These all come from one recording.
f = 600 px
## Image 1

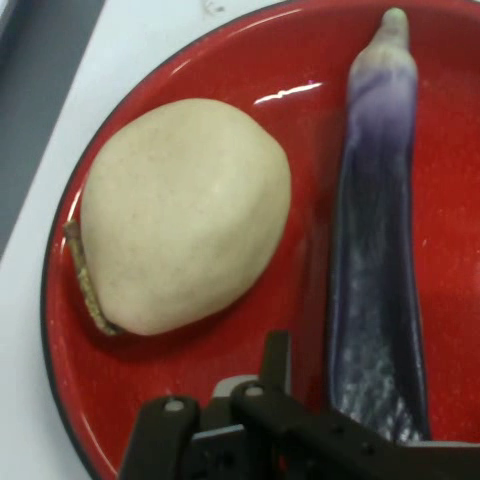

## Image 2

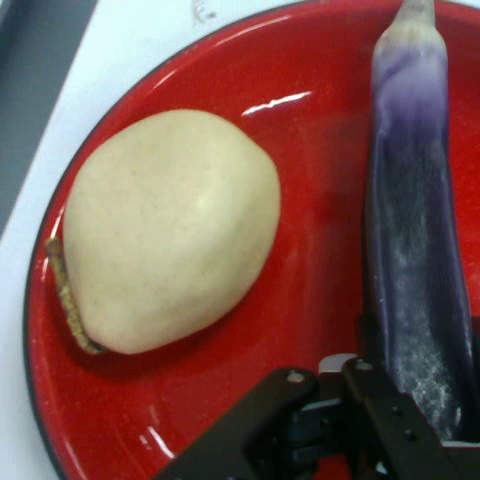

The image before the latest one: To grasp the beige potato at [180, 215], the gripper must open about 8.4 cm.
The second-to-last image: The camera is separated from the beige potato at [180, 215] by 20.0 cm.
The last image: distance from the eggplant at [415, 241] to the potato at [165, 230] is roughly 8.0 cm
